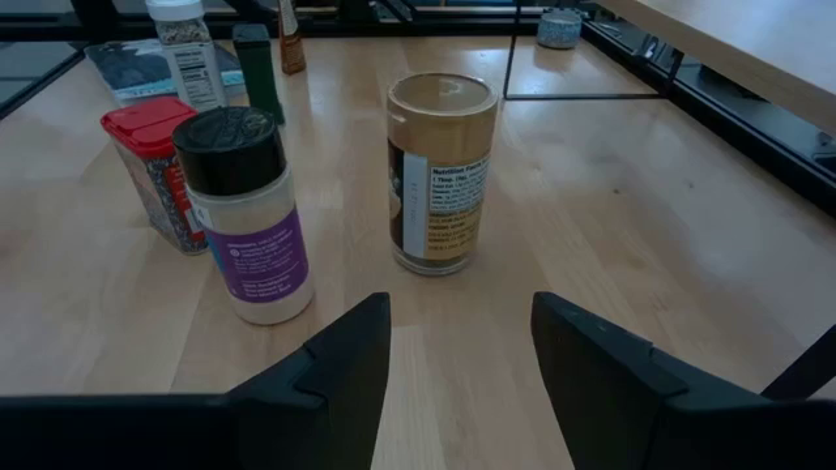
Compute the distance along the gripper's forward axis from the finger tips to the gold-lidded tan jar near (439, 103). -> About 0.140 metres
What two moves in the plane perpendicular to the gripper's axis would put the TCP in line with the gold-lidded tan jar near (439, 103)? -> 0.002 metres to the left, 0.042 metres up
